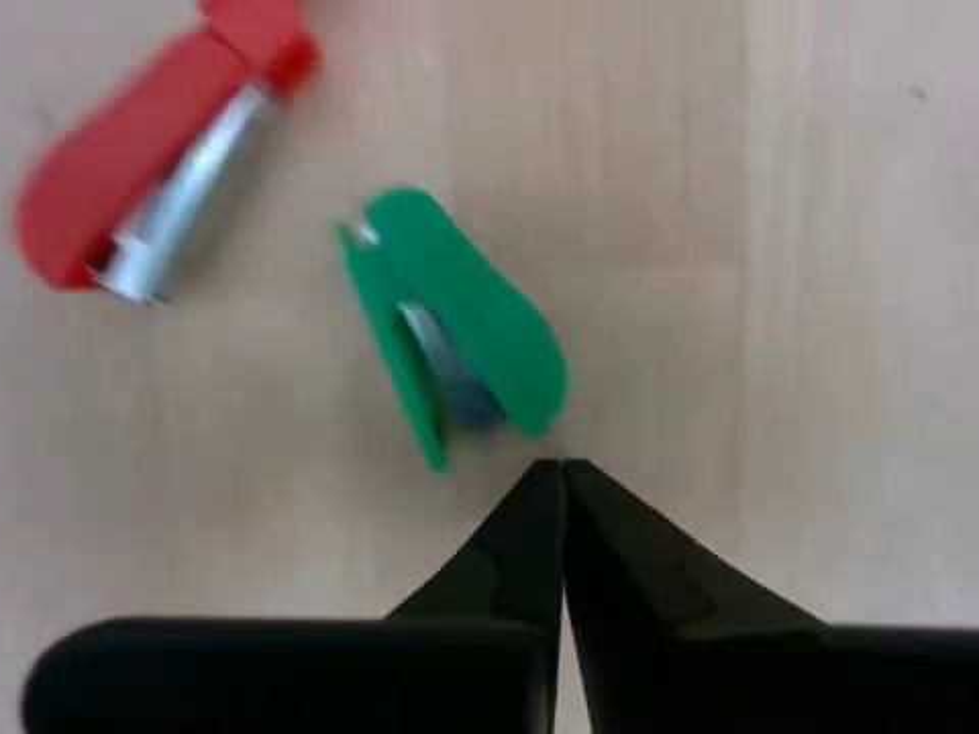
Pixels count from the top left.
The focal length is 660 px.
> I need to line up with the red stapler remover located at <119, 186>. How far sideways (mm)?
62 millimetres to the left
